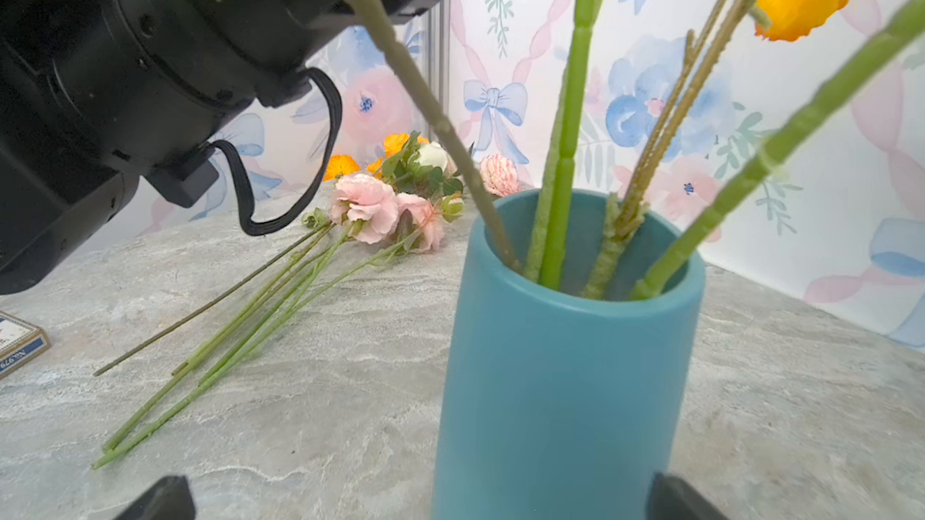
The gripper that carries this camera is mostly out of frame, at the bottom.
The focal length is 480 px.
Side of the teal vase at [558, 393] with respect to the end effector: left or right? right
How far is the teal vase at [558, 393] beyond where the jaws currently end, along the gripper axis? Measure in inches. 1.6
